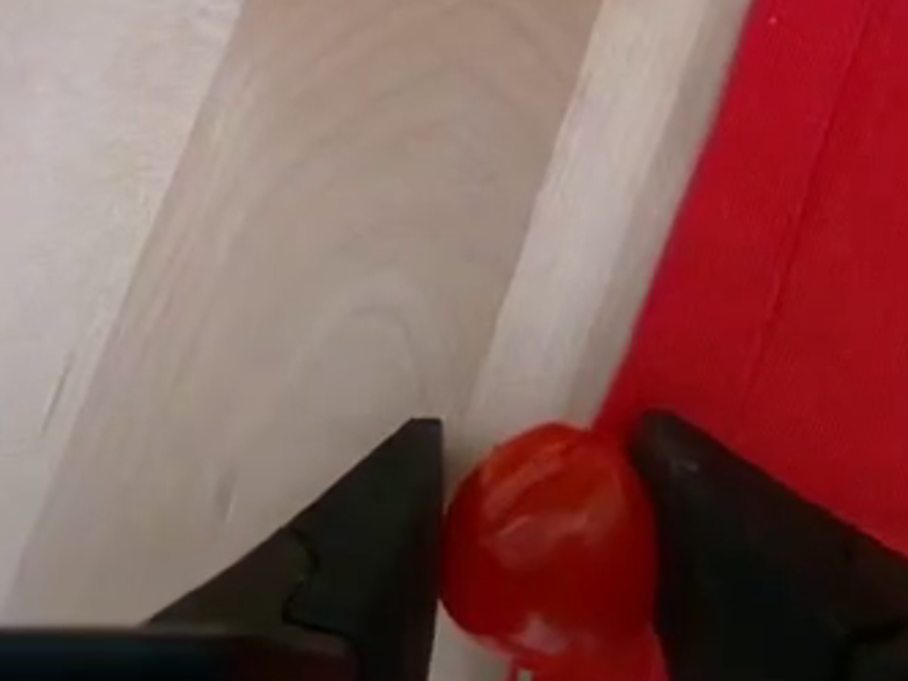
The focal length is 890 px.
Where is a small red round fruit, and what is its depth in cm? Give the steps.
Location: (551, 542)
Opposite edges: (548, 425), (548, 665)
Size in pixels = 665 − 425 = 240 px
Actual size ≈ 2.5 cm
Depth = focal length × actual size ÷ size in pixels = 890 × 2.5 ÷ 240 = 9.3 cm
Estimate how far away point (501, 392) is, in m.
0.105
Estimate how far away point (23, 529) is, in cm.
10.4
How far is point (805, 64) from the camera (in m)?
0.111
